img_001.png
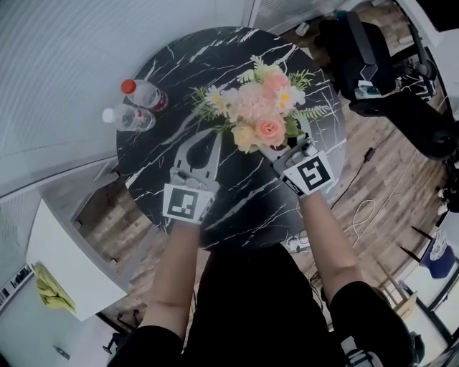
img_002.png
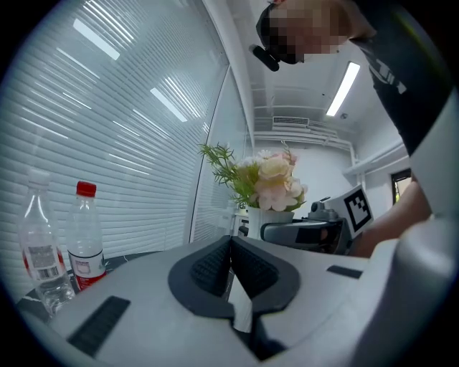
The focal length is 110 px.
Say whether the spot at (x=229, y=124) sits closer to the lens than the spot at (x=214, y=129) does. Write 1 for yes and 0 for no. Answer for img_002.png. 0
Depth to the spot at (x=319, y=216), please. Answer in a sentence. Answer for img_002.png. It's roughly 15.1 cm from the lens.
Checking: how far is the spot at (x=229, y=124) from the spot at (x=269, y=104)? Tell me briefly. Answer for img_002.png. Around 201.1 cm.
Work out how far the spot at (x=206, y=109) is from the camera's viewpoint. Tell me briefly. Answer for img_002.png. Somewhere near 64.8 cm.
